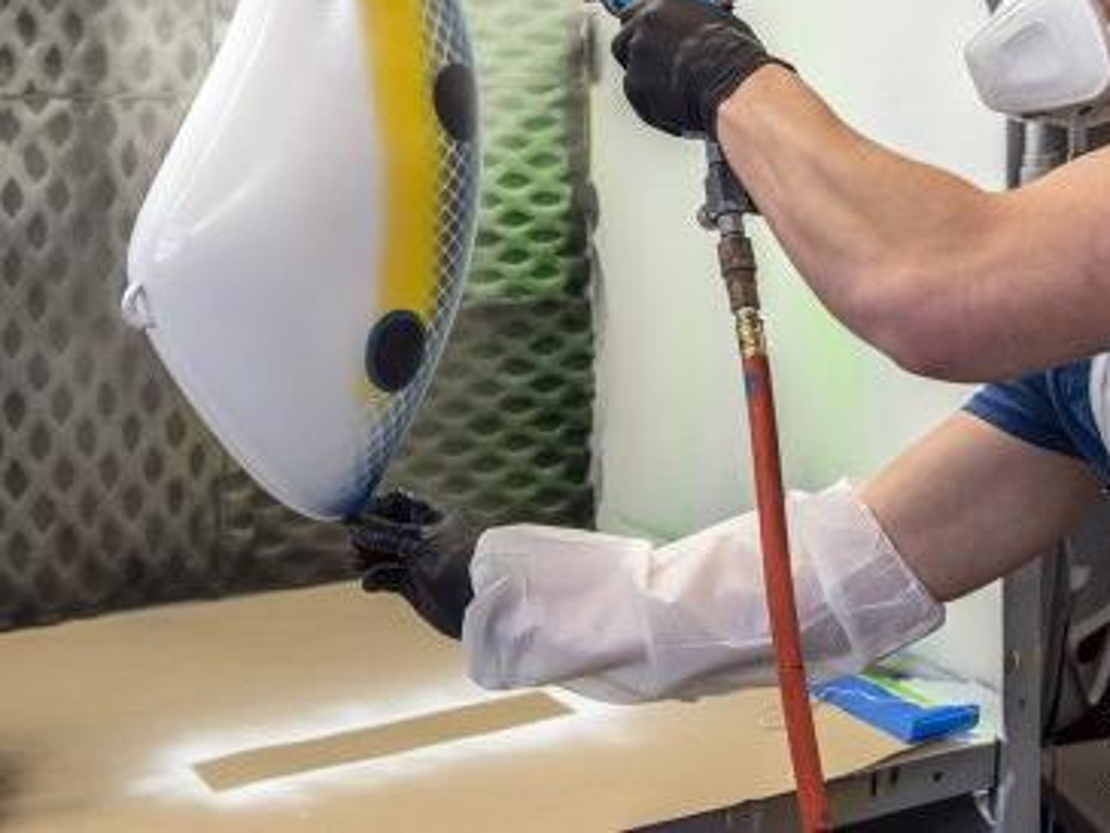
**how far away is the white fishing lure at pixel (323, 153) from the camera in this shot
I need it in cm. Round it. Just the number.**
179

